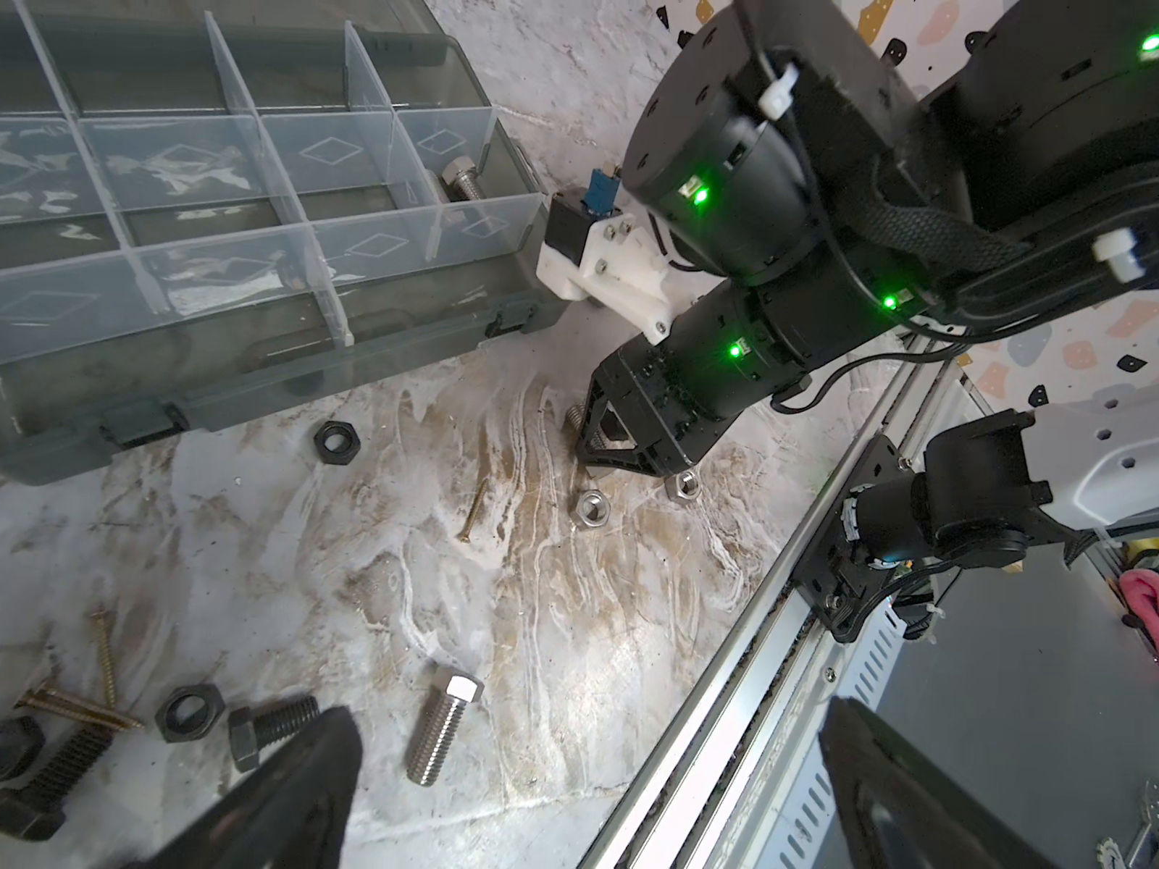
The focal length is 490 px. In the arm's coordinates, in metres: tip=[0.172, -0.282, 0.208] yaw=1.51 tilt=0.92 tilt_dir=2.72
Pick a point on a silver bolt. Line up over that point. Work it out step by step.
Silver bolt: at (455, 686)
Where the gripper would land: (429, 695)
Offset right in the picture ≈ 0.009 m
Offset up in the picture ≈ 0.005 m
Picture right, in the arm's axes = (cos(yaw), sin(yaw)) = (cos(1.51), sin(1.51)) = (0.061, 0.998)
Picture up, in the arm's axes = (-sin(yaw), cos(yaw)) = (-0.998, 0.061)
Move = offset right · picture right + offset up · picture up = 0.009 · (0.061, 0.998) + 0.005 · (-0.998, 0.061) = (-0.004, 0.009) m
New position = tip + move = (0.172, -0.282) + (-0.004, 0.009) = (0.168, -0.273) m
Distance to move = √((-0.004)² + 0.009²) = 0.010 m
Already lined up (within 0.02 m)? 0.010 < 0.02, so yes
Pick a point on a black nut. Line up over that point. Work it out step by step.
Black nut: at (185, 722)
Where the gripper would land: (429, 695)
Offset right in the picture ≈ -0.104 m
Offset up in the picture ≈ -0.008 m
Picture right, in the arm's axes = (cos(yaw), sin(yaw)) = (cos(1.51), sin(1.51)) = (0.061, 0.998)
Picture up, in the arm's axes = (-sin(yaw), cos(yaw)) = (-0.998, 0.061)
Move = offset right · picture right + offset up · picture up = -0.104 · (0.061, 0.998) + (-0.008) · (-0.998, 0.061) = (0.002, -0.104) m
New position = tip + move = (0.172, -0.282) + (0.002, -0.104) = (0.174, -0.386) m
Distance to move = √(0.002² + (-0.104)²) = 0.104 m
Already lined up (within 0.02 m)? 0.104 ≥ 0.02, so no
